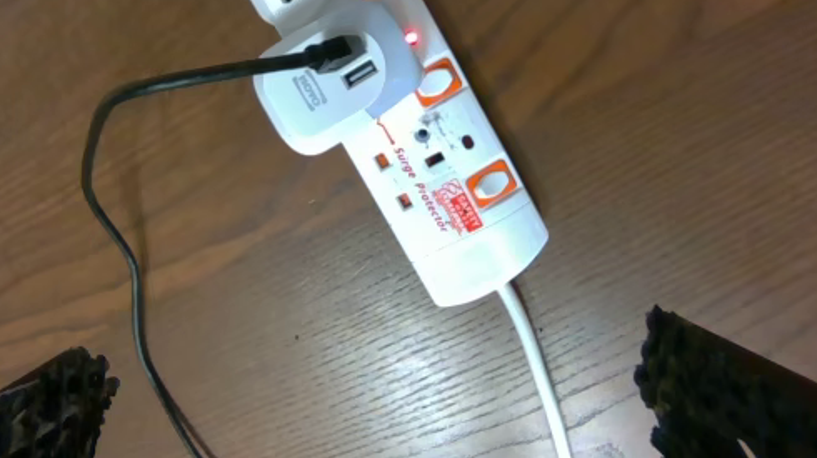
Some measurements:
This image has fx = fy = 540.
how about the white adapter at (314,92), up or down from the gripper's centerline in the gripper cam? up
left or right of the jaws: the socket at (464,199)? right
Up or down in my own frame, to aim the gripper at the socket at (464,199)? down
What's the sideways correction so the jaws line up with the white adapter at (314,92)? left by 16 millimetres
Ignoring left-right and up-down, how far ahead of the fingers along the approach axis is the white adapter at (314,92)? 147 millimetres
